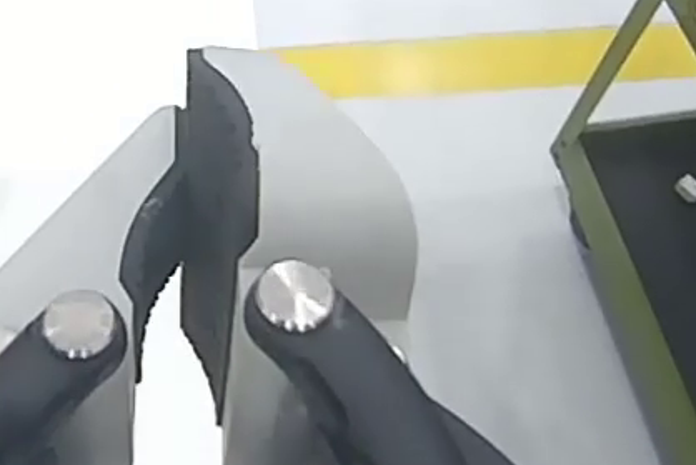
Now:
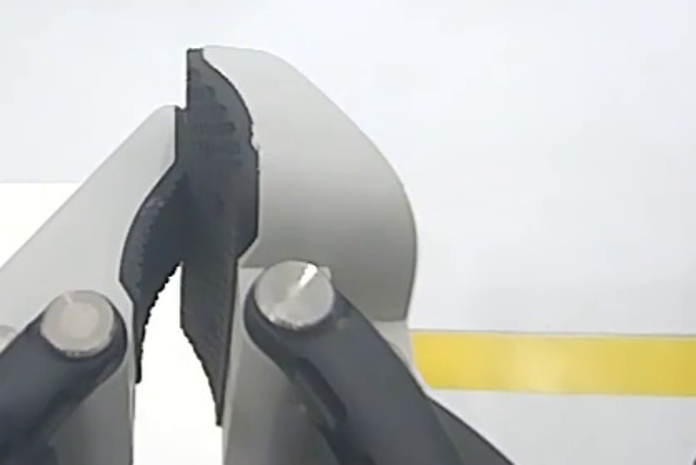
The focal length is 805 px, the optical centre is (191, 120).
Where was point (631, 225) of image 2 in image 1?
out of view
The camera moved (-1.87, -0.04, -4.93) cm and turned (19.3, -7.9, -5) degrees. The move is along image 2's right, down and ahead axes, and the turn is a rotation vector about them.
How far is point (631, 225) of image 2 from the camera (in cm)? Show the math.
Match in image 1: out of view, so can't triangulate
Depth ≈ 132.2 cm
